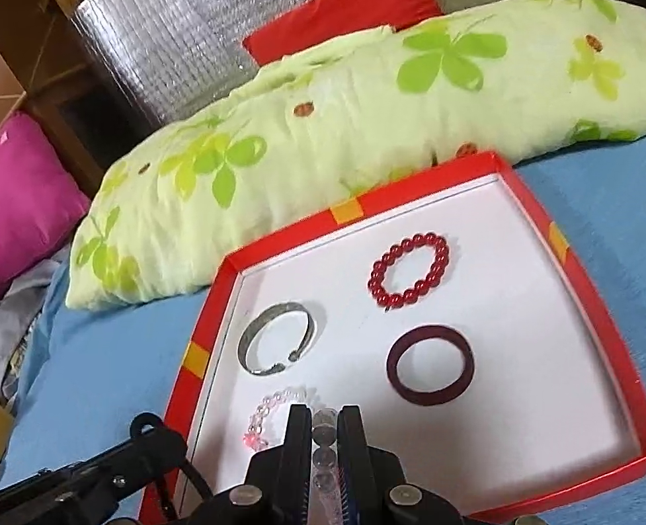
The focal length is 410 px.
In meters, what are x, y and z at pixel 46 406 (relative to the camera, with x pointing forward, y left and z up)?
(0.435, 0.379, -0.186)

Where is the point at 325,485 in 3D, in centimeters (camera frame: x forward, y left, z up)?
(11.3, -0.1, -6.9)

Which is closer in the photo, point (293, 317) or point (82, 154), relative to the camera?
point (293, 317)

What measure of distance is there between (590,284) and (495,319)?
61 millimetres

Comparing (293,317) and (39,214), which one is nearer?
(293,317)

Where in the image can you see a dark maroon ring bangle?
(430, 366)

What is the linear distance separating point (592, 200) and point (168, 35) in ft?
3.205

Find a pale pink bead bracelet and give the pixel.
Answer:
(273, 417)

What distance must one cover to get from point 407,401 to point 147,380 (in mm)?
266

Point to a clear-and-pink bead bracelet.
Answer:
(324, 455)

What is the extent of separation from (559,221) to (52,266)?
33.92 inches

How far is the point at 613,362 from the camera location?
15.3cm

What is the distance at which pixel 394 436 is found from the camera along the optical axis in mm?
192

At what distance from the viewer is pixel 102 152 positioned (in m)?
0.929

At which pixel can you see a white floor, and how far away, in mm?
(543, 395), 169 mm

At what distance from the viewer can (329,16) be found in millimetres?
740

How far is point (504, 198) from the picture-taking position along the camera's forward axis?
29.4cm

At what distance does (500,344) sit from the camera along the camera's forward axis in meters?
0.204

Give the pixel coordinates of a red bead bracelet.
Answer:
(410,270)

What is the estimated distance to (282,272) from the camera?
0.363m

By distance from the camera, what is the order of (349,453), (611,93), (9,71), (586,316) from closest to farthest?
(349,453) → (586,316) → (611,93) → (9,71)

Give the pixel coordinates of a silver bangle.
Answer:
[278,340]

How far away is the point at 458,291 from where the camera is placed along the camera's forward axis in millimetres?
246
